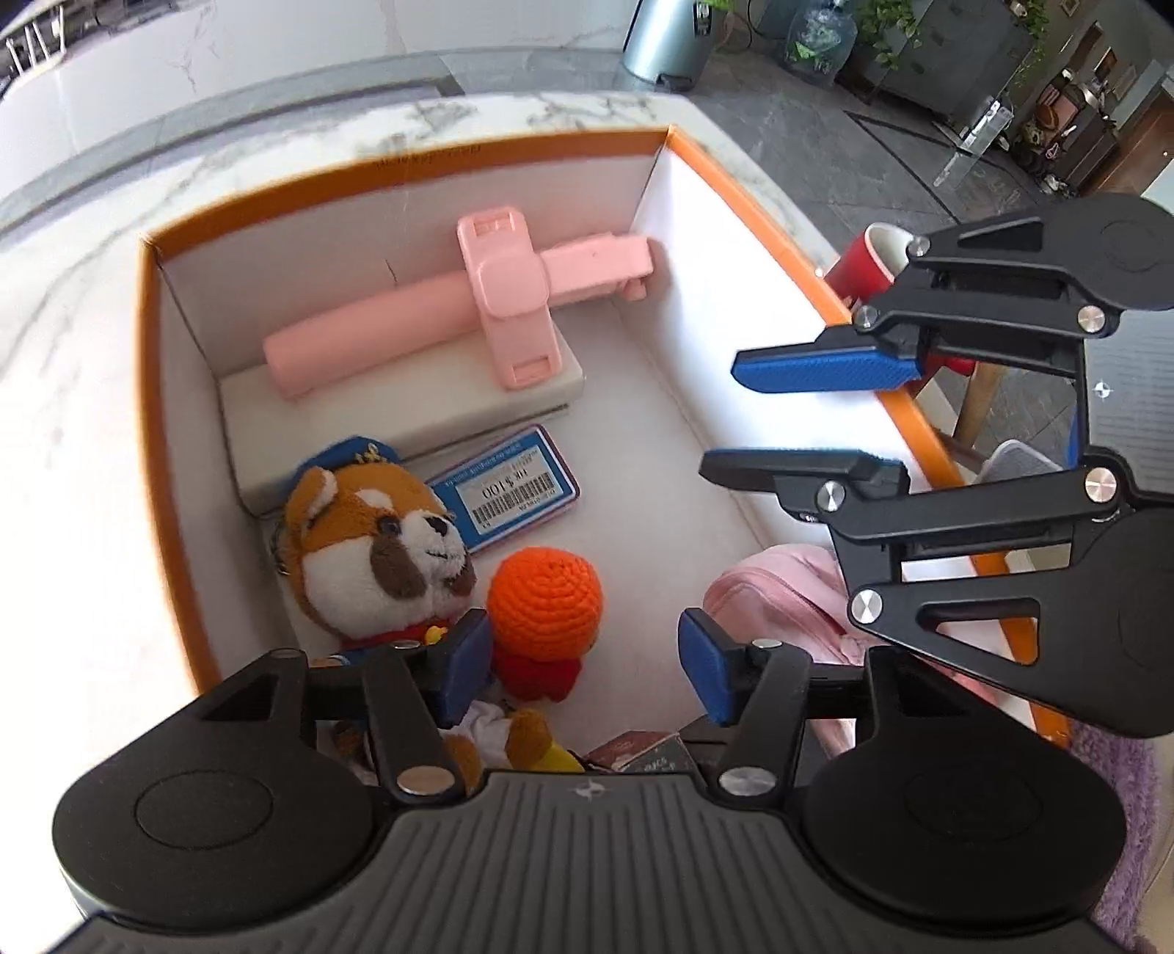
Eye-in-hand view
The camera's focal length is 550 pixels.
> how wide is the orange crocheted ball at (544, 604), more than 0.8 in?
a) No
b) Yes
b) Yes
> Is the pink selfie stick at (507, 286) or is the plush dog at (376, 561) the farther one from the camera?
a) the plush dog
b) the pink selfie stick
b) the pink selfie stick
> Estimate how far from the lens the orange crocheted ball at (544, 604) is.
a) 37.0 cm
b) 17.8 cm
b) 17.8 cm
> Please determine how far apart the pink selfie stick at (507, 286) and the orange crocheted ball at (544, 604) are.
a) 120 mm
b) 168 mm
a) 120 mm
